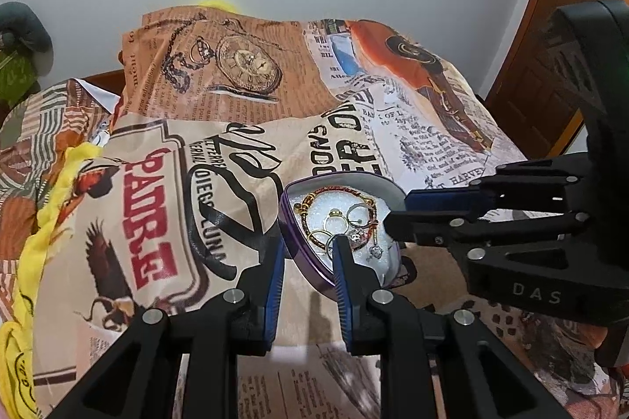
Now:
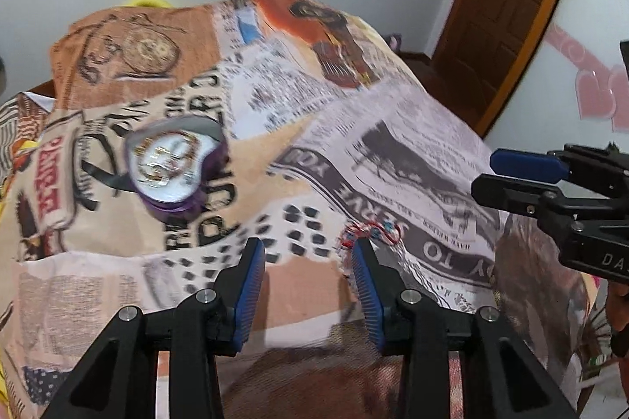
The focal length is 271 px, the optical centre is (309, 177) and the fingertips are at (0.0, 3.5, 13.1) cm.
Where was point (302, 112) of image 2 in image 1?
[459, 180]
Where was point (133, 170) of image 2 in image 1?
[300, 234]
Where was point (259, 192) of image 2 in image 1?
[444, 270]
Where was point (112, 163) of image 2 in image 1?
[252, 216]
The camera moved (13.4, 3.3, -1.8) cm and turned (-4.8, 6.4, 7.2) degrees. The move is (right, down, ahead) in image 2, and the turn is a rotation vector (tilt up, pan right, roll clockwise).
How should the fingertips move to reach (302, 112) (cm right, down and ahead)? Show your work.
In image 1: (459, 180)
Lens distortion: too large to triangulate
Estimated depth ~ 28.4 cm
Right of the camera = (x - centre x) * depth / focal length = (302 - 309) * 28.4 / 271 = -0.7 cm
Down from the camera = (y - centre y) * depth / focal length = (112 - 177) * 28.4 / 271 = -6.8 cm
Offset = (right, down, depth) - fingertips = (-0.7, -6.8, 28.4) - (0.0, 3.5, 13.1) = (-0.7, -10.3, 15.3) cm
Between the fingers? no
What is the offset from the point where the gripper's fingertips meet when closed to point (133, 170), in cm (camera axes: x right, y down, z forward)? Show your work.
In image 1: (300, 234)
Lens distortion: too large to triangulate
Estimated depth ~ 20.3 cm
Right of the camera ~ -15.7 cm
Down from the camera ~ -0.6 cm
Offset = (right, down, depth) - fingertips = (-15.7, -0.6, 20.3) - (0.0, 3.5, 13.1) = (-15.7, -4.1, 7.2) cm
Between the fingers? no
